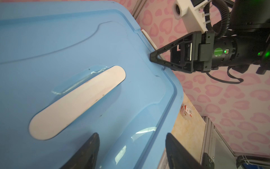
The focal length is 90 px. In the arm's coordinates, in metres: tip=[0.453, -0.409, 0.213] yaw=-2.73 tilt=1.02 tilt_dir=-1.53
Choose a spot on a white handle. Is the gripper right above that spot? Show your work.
White handle: at (77, 102)
Where the gripper would land: (121, 138)
Gap right in the image ≈ -0.053 m
Gap up in the image ≈ 0.032 m
Image right, in the arm's axes = (cos(yaw), sin(yaw)) = (cos(-2.73), sin(-2.73)) = (-0.916, -0.400)
Image up, in the arm's axes = (-sin(yaw), cos(yaw)) = (0.400, -0.916)
Move = gap right * image right + gap up * image up = -0.053 * (-0.916, -0.400) + 0.032 * (0.400, -0.916) = (0.061, -0.008) m
New position = tip + move = (0.453, -0.409) + (0.061, -0.008) = (0.514, -0.417) m
Length of the move = sqrt(0.061^2 + (-0.008)^2) = 0.062 m
Lined up (within 0.02 m)? 0.062 >= 0.02, so no
